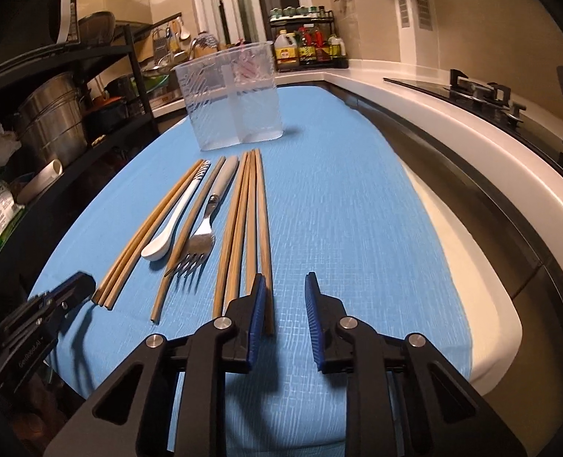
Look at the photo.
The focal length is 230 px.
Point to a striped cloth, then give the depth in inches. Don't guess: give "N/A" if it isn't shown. N/A
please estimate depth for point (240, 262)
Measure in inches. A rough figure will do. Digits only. 6
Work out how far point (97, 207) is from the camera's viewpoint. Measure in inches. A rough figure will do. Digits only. 11
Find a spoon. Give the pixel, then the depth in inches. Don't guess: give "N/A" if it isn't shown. (172, 224), 8 inches
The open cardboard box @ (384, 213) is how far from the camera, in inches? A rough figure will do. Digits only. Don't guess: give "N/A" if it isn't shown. N/A
